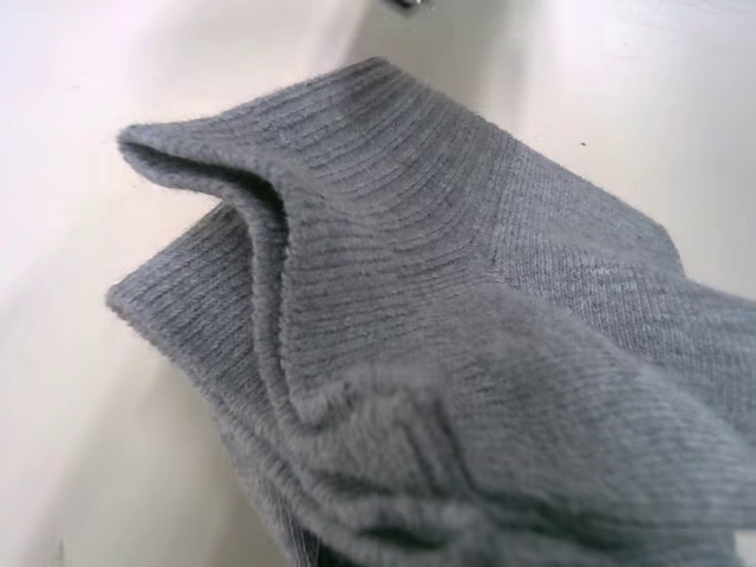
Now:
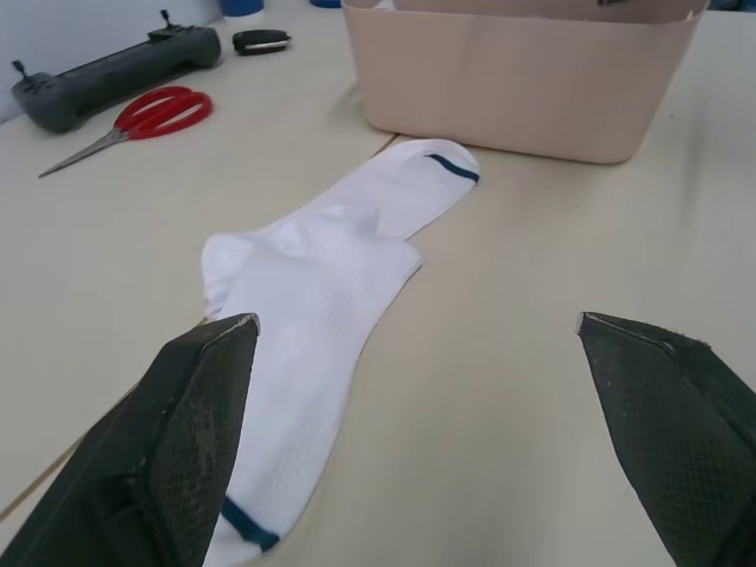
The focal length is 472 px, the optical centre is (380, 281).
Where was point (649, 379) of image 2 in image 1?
on the gripper
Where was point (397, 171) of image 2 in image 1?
out of view
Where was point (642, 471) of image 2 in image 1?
on the gripper
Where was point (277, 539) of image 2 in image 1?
out of view
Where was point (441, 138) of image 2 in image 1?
out of view
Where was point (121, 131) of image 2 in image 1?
out of view
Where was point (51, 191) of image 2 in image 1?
out of view
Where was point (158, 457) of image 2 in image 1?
on the gripper
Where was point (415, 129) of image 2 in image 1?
out of view
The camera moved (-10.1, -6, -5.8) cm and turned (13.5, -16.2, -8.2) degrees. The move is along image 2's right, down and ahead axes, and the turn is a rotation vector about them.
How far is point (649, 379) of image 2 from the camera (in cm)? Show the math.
Match in image 1: it moves with the camera, so can't triangulate
Depth ≈ 7.6 cm
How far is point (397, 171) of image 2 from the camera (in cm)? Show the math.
Match in image 1: out of view, so can't triangulate
Depth ≈ 35.2 cm
